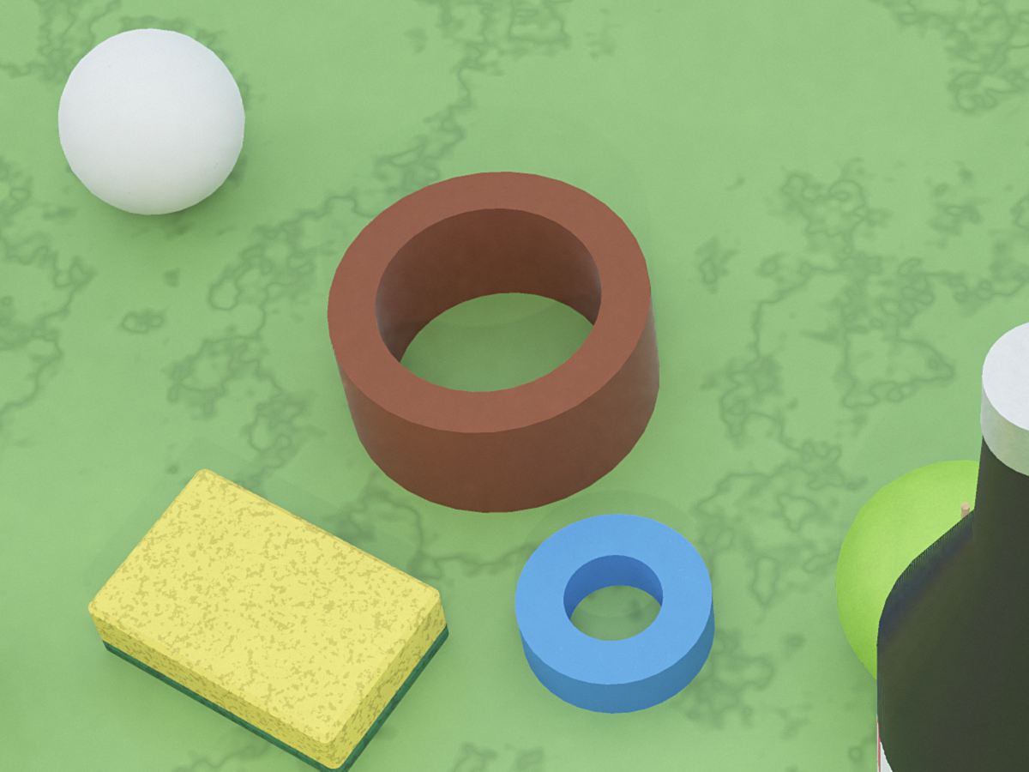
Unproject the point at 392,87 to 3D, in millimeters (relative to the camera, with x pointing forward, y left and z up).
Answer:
(1083, 46, 112)

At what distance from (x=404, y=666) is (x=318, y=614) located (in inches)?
1.26

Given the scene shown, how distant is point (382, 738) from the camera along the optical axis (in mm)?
924

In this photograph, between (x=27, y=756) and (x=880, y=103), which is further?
(x=880, y=103)

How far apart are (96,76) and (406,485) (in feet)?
0.60

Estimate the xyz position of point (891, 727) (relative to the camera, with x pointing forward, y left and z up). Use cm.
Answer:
(71.4, -9.3, -8.4)

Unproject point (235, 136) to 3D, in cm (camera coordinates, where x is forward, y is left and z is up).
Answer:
(103.1, 10.0, 8.9)

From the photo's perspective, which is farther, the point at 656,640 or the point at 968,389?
the point at 968,389

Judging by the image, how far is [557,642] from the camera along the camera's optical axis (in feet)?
3.00

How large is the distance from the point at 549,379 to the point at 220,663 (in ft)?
0.46

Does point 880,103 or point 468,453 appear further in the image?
point 880,103

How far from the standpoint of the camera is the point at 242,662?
3.001 ft

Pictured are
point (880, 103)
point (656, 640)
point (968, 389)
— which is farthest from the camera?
point (880, 103)

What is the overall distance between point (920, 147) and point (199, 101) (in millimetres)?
258

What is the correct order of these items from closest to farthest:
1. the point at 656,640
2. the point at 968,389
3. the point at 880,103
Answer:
the point at 656,640
the point at 968,389
the point at 880,103

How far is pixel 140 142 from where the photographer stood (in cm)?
100.9

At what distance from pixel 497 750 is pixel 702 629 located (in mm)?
76

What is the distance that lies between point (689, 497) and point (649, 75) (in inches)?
7.35

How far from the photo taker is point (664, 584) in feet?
3.03

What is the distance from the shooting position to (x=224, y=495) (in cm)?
95.2

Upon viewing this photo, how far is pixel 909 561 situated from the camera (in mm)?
862

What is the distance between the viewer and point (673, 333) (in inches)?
39.52

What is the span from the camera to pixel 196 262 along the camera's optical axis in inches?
41.12
